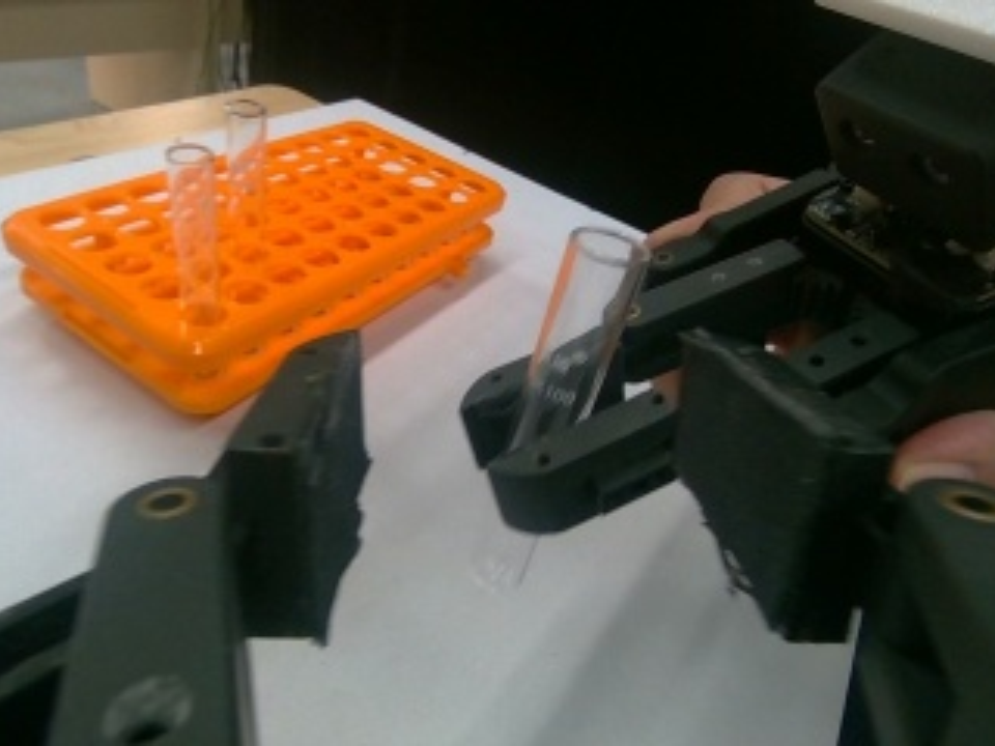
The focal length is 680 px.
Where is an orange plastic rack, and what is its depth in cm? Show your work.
Location: (377, 209)
Edges: (64, 326), (499, 206)
Apparent size = sqrt((499 - 64)^2 + (326 - 206)^2) = 451 px
Real size: about 23.6 cm
Distance = focal length * real size / apparent size = 680 * 23.6 / 451 = 35.6 cm
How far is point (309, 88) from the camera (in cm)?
144.1
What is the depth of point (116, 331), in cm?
28.2
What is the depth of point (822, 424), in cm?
7.5
